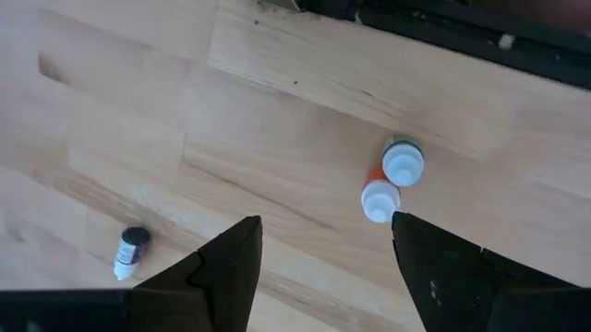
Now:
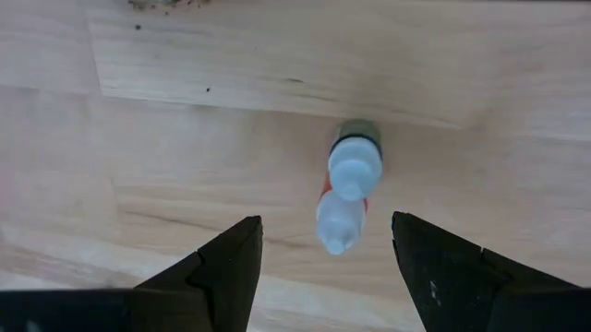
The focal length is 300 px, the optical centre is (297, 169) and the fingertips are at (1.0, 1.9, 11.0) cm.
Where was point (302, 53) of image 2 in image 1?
[378, 75]
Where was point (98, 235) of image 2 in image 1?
[154, 178]
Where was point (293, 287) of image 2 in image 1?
[311, 262]
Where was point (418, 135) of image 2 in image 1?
[448, 157]
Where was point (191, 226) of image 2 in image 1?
[239, 188]
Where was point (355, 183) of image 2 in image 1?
[406, 173]
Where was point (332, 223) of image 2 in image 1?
[381, 199]
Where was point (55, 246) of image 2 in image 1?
[112, 179]
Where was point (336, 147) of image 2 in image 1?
[392, 147]
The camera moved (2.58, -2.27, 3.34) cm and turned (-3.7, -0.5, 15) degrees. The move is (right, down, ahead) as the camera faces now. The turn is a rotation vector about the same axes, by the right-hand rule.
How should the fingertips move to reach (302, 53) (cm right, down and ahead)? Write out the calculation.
Same point in image 1: (378, 75)
Lens distortion: small
Corrected for the turn = (378, 75) rotated by (3.7, 0.5, -15) degrees = (352, 34)
Shift in x = 352 - 302 = 50 px
Pixels from centre = 352 - 297 = 55 px
Depth = (focal length · move right - pixels from centre · move ahead) / shift = (300 · 2.58 - 55 · 3.34) / 50 = (774 - 183.7) / 50 = 590.3 / 50 = 11.8 cm
Right of the camera = (x - centre x) · depth / focal length = (302 - 297) · 11.8 / 300 = 0.2 cm
Down from the camera = (y - centre y) · depth / focal length = (53 - 169) · 11.8 / 300 = -4.6 cm
From the fingertips = (right, down, depth) - fingertips = (0.2, -4.6, 11.8) - (1.0, 1.9, 11.0) = (-0.8, -6.5, 0.8) cm
Would the fingertips close on that exact spot? no
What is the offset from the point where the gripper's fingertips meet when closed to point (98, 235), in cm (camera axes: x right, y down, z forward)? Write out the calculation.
Same point in image 1: (154, 178)
Lens distortion: small
Corrected for the turn = (154, 178) rotated by (3.7, 0.5, -15) degrees = (162, 195)
Shift in x = 162 - 98 = 64 px
Pixels from centre = 162 - 297 = -135 px
Depth = (focal length · move right - pixels from centre · move ahead) / shift = (300 · 2.58 - (-135) · 3.34) / 64 = (774 - (-450.9)) / 64 = 1224.9 / 64 = 19.1 cm
Right of the camera ≈ -12.8 cm
Down from the camera ≈ 4.3 cm
From the fingertips = (right, down, depth) - fingertips = (-12.8, 4.3, 19.1) - (1.0, 1.9, 11.0) = (-13.8, 2.4, 8.1) cm
Would the fingertips close on that exact spot? no
